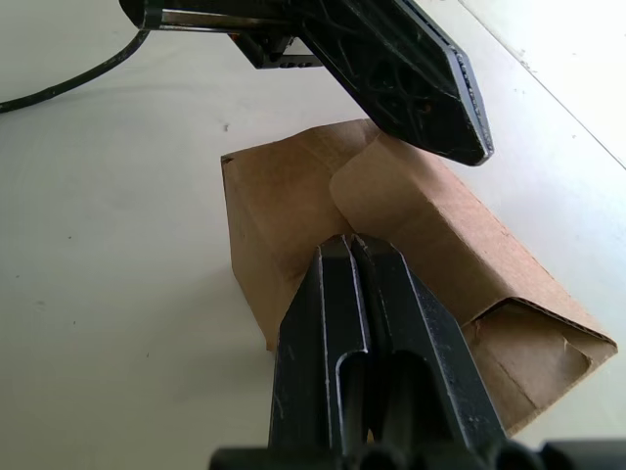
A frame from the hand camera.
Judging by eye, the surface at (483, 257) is 9.3 cm from the camera.
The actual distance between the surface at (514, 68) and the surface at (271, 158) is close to 24.0 cm.
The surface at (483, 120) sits 10.8 cm from the camera.
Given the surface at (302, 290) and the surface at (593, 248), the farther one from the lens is the surface at (593, 248).
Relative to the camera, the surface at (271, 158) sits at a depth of 11.9 cm.
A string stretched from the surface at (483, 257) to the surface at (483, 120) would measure 4.1 cm.
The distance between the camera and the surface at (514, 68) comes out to 27.3 cm.
